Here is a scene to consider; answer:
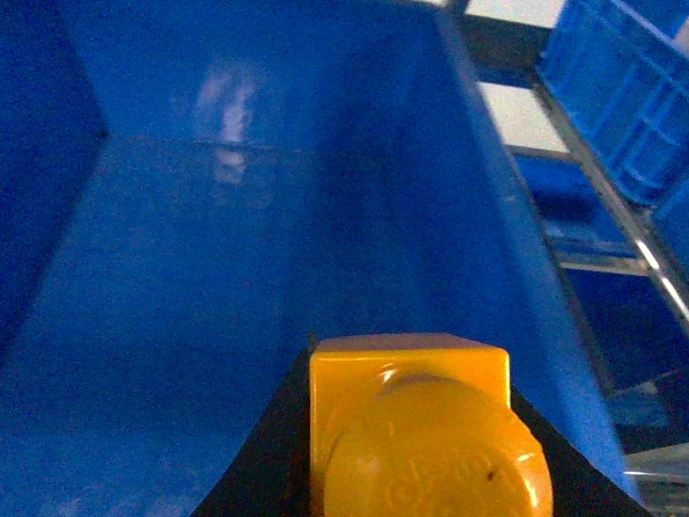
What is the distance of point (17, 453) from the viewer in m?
0.301

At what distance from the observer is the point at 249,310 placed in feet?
1.307

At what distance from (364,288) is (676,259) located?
38.6 centimetres

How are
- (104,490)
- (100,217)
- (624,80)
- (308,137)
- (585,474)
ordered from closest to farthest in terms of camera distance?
(585,474)
(104,490)
(100,217)
(308,137)
(624,80)

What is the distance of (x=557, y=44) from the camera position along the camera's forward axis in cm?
81.0

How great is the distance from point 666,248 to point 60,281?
0.647 m

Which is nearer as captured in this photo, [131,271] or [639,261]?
[131,271]

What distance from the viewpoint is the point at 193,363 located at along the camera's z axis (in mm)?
362

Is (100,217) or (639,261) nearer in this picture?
(100,217)

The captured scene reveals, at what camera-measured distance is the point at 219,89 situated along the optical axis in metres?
0.469

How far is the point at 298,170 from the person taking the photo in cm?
50.8

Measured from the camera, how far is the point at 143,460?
1.015ft

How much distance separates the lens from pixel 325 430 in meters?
0.070

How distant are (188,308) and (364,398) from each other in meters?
0.345

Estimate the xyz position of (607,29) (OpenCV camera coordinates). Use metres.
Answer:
(0.379, -0.331, 0.677)

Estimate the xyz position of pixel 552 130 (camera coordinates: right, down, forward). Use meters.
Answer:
(0.371, -0.229, 0.836)

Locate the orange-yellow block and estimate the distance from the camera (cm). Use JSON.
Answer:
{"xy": [422, 439], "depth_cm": 6.0}

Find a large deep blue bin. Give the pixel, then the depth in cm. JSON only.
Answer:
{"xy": [255, 266], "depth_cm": 42.7}

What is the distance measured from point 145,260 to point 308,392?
14.92 inches
